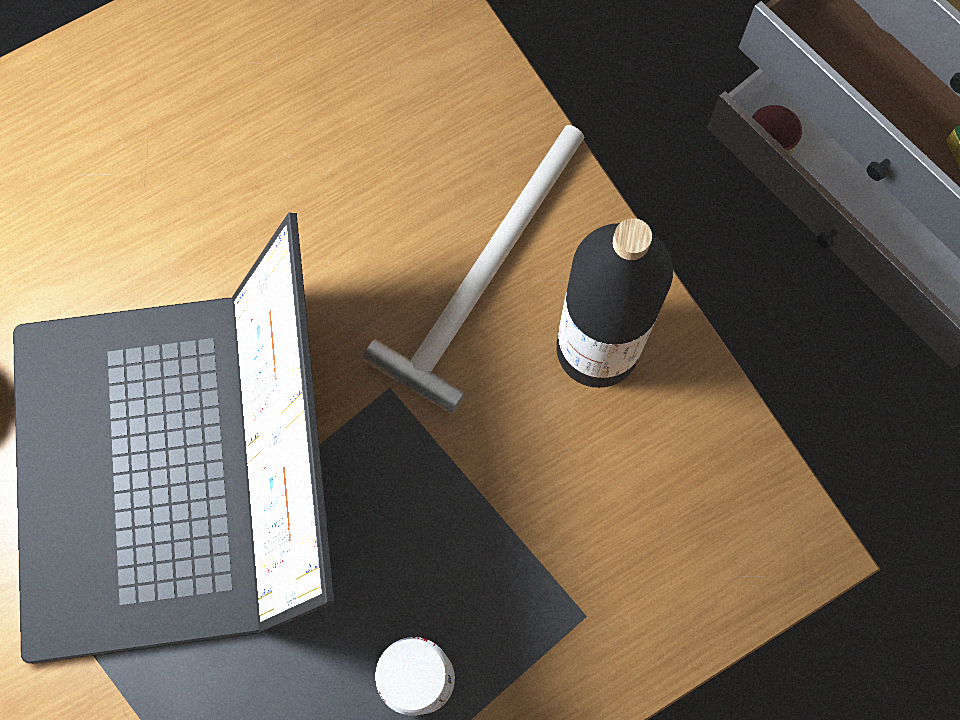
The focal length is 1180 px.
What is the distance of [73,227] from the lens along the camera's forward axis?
1.291m

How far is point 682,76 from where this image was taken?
2108 millimetres

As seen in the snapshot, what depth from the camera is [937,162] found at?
1.649 m

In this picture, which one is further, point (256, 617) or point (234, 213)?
point (234, 213)

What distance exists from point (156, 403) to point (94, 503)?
0.117m

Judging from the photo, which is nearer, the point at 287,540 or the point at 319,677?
the point at 287,540

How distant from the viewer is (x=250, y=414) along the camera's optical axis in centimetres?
118.5

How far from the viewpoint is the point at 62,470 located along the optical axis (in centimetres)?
120.2

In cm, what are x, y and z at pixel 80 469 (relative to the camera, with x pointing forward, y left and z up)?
(120.2, 40.7, -11.1)

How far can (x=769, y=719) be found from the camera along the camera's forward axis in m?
1.800

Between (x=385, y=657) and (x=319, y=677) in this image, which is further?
(x=319, y=677)

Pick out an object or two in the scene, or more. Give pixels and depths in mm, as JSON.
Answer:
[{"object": "bottle", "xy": [612, 302], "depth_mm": 1004}, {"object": "jar", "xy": [414, 676], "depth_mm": 1010}]

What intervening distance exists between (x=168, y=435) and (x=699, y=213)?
112.8 cm

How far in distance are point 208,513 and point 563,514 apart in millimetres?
358

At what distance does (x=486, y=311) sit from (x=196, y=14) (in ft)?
1.617

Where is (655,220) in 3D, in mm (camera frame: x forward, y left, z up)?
(2030, -302, 240)

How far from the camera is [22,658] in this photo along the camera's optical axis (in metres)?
1.151

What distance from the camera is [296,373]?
1045 millimetres
